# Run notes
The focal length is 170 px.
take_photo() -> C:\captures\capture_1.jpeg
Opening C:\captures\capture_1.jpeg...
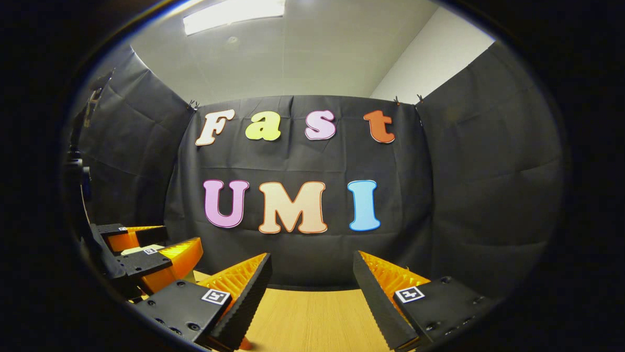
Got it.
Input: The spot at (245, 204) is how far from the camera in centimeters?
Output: About 94.3 centimeters from the camera.
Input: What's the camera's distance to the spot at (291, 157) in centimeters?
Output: It's about 104.4 centimeters away.
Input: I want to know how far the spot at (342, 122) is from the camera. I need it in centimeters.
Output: It's roughly 109.8 centimeters from the lens.
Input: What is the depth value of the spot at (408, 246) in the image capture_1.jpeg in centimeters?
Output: Close to 79.9 centimeters.
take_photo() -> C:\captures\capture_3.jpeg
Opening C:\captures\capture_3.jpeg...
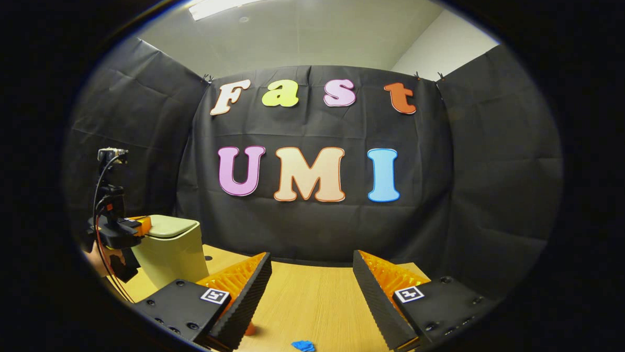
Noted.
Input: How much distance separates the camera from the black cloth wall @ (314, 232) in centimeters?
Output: Somewhere near 86.4 centimeters.
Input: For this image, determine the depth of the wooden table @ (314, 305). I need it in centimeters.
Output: It's 40.9 centimeters away.
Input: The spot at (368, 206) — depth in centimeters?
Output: That's 83.8 centimeters.
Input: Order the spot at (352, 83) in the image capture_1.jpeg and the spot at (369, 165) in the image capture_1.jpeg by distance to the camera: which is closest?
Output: That's the spot at (369, 165) in the image capture_1.jpeg.
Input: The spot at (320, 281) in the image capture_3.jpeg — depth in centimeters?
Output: I'd say 58.3 centimeters.
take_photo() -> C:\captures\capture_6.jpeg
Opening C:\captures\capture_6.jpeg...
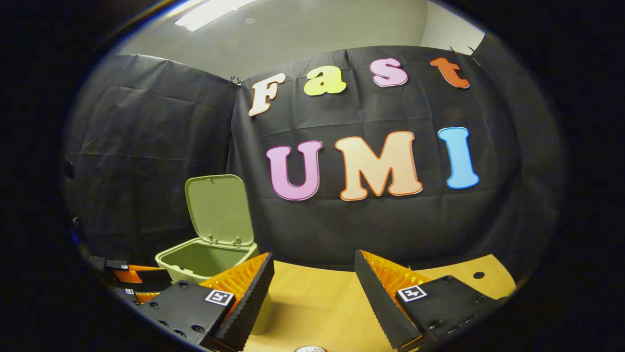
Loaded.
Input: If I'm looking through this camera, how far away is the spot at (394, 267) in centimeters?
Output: I'd say 9.6 centimeters.
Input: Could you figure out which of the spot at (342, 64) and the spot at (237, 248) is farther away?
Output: I think the spot at (342, 64).
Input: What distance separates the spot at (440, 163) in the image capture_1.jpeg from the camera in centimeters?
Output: Its depth is about 82.9 centimeters.
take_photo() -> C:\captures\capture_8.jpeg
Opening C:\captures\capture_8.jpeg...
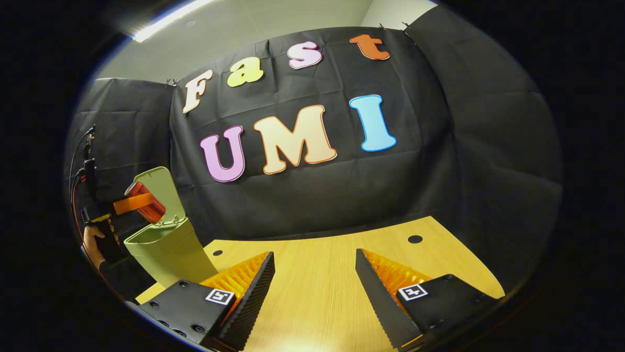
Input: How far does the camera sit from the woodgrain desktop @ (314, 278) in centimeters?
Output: The depth is 43.9 centimeters.
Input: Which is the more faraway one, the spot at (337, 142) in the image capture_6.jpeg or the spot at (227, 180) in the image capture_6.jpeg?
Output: The farther one is the spot at (337, 142) in the image capture_6.jpeg.
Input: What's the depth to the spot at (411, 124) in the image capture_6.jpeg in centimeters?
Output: Maybe 68.3 centimeters.
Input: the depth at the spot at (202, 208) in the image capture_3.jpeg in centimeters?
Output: Around 97.9 centimeters.
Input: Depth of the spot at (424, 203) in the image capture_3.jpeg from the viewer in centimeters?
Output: Roughly 77.7 centimeters from the viewpoint.
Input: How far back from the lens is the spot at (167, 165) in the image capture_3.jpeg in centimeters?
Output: It's 94.9 centimeters away.
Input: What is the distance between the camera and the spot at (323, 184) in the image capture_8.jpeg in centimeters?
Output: 83.0 centimeters, roughly.
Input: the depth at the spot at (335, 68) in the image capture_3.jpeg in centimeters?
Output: Its depth is about 104.6 centimeters.
